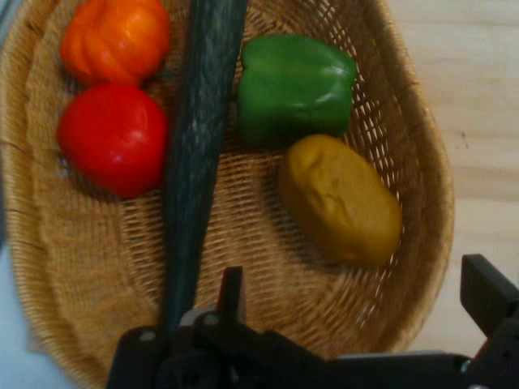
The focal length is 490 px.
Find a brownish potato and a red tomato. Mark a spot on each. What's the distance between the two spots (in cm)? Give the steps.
Brownish potato: at (340, 199), depth ~ 29.6 cm
Red tomato: at (113, 138), depth ~ 32.1 cm
Offset across the image ~ 15.0 cm
Depth offset = 32.1 - 29.6 = 2.5 cm
Straight-line distance = sqrt(offset across the image**2 + depth offset**2) = sqrt(15.0**2 + 2.5**2) = 15.2 cm
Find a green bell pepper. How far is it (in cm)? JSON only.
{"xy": [297, 85], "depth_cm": 31.6}
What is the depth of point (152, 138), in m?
0.329
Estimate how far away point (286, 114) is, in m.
0.318
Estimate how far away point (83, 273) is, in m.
0.342
